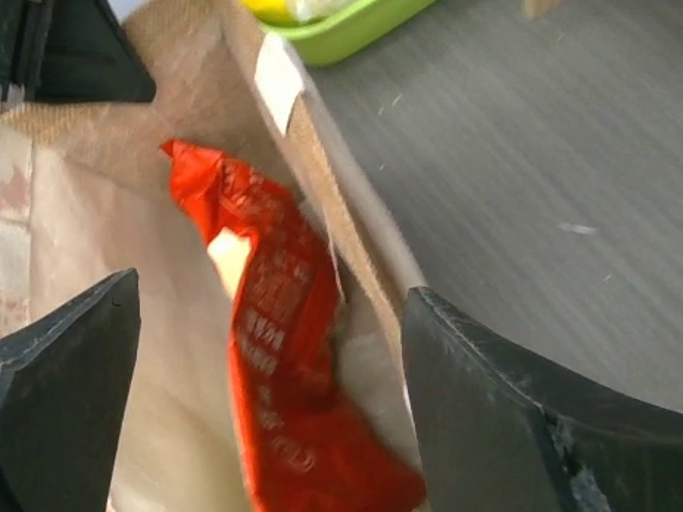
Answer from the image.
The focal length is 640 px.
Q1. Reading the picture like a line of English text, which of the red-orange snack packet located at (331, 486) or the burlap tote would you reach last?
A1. the red-orange snack packet

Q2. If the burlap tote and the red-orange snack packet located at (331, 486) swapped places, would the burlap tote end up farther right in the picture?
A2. yes

